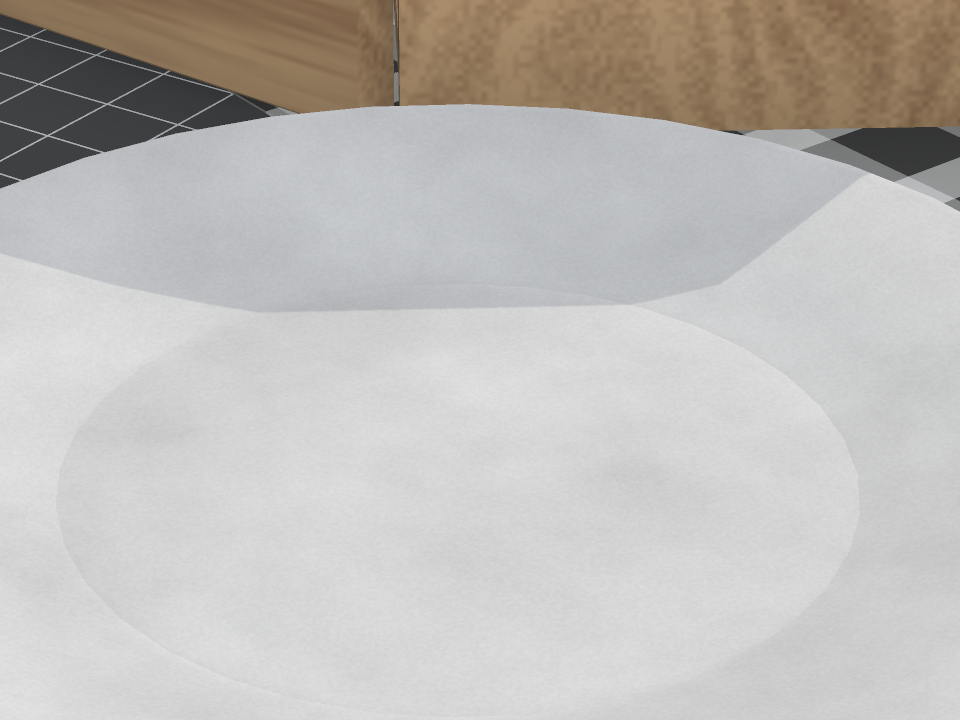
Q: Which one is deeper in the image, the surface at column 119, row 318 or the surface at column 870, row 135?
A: The surface at column 870, row 135.
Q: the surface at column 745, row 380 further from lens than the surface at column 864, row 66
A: No.
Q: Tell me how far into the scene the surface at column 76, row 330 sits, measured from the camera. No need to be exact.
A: Approx. 529 mm.
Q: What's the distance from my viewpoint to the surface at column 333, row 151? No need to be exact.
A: Approx. 583 mm.
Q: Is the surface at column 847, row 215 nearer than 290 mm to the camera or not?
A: No.
